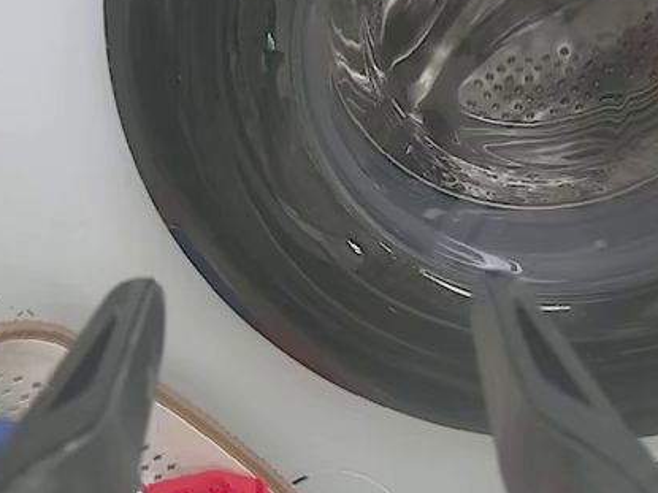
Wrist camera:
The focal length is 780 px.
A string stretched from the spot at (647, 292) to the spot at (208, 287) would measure 299 millimeters.
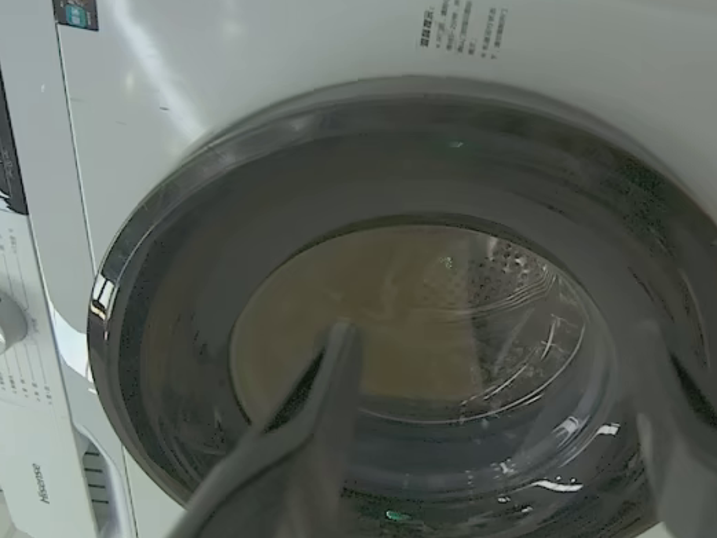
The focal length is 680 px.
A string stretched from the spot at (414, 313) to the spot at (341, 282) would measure 67 millimeters.
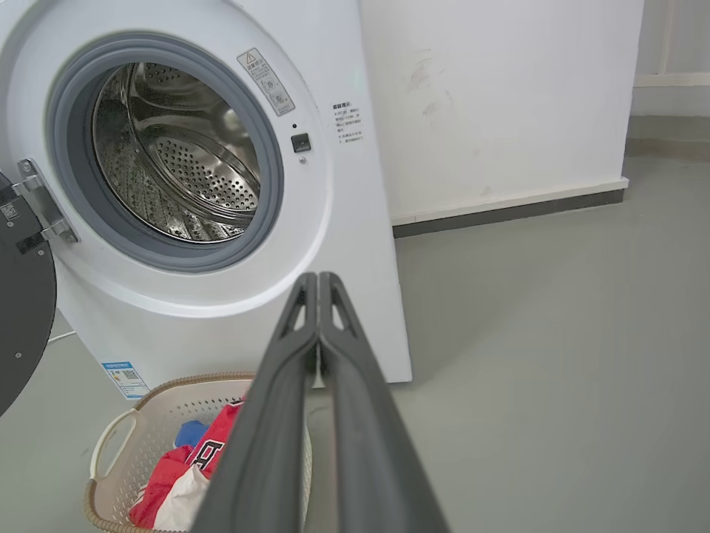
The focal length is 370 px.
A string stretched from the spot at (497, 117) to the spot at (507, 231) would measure 321 millimeters.
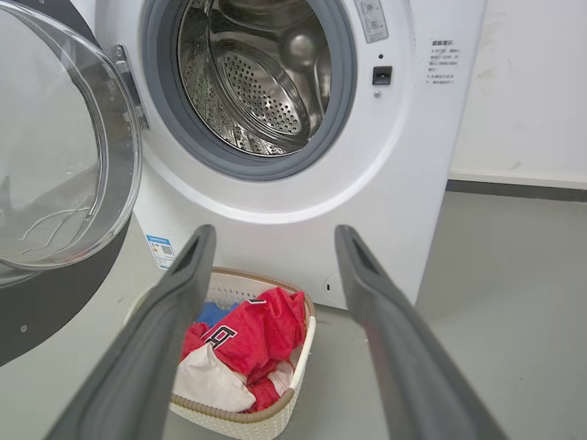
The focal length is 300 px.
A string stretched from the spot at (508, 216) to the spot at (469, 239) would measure 176 millimeters.
